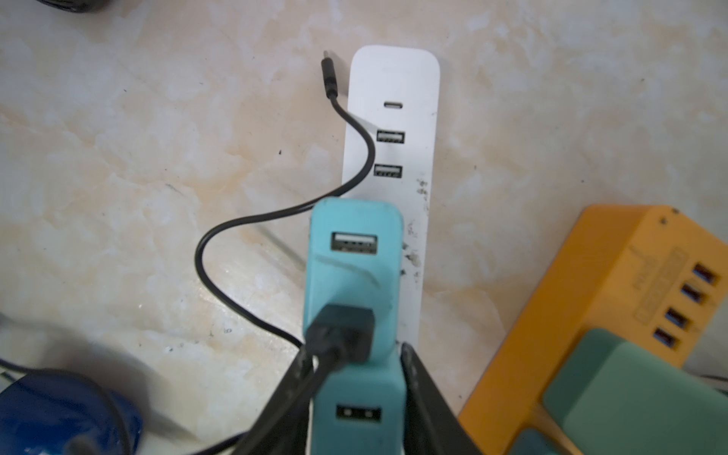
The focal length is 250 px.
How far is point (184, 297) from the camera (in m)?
0.138
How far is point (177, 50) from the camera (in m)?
0.134
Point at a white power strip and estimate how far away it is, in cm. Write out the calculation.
Pixel: (393, 79)
Edges: (349, 192), (430, 199)
Apparent size = sqrt((430 - 349)^2 + (199 - 192)^2) = 81 px
True size ≈ 4.4 cm
Depth = focal length * true size / apparent size = 250 * 4.4 / 81 = 13.6 cm
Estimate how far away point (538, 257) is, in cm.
14.2
